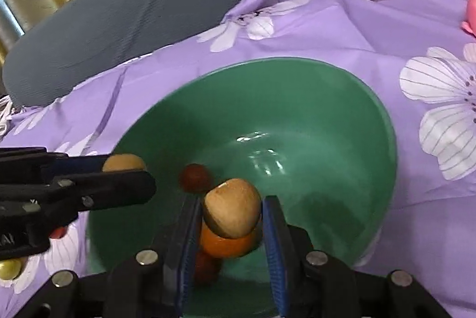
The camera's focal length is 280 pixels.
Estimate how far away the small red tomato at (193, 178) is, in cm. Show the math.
Physical size ≈ 2.9 cm
Edges: (179, 178), (212, 178)
Size in pixels = 212 - 179 = 33 px
Depth = focal length * physical size / size in pixels = 280 * 2.9 / 33 = 24.6 cm
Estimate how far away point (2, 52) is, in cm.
92.9
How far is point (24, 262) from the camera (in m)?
0.26
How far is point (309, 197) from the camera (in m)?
0.21
